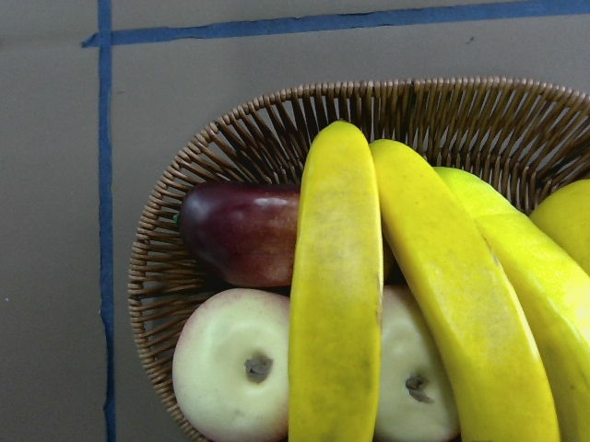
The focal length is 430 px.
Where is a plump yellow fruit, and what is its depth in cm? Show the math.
Position in the image: (336, 287)
Endpoints: (292, 281), (381, 283)
Span in pixels = √((381 − 292)² + (283 − 281)²) = 89 px
Real span ≈ 3.7 cm
Distance = focal length × real span / span in pixels = 430 × 3.7 / 89 = 17.9 cm
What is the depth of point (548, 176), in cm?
25.2
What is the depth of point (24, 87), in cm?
30.1
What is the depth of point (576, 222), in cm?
19.8
